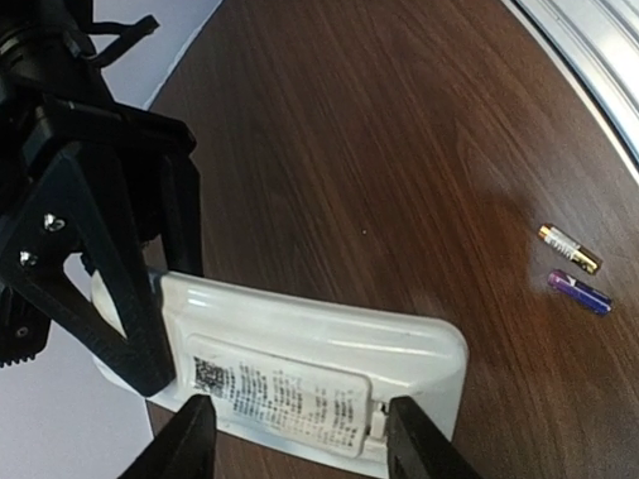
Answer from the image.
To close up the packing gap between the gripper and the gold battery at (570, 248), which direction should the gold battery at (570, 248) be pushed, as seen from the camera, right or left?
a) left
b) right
a
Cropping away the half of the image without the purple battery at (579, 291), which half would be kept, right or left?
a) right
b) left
a
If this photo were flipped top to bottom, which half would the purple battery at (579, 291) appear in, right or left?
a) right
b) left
a
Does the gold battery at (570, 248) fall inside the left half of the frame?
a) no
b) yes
a
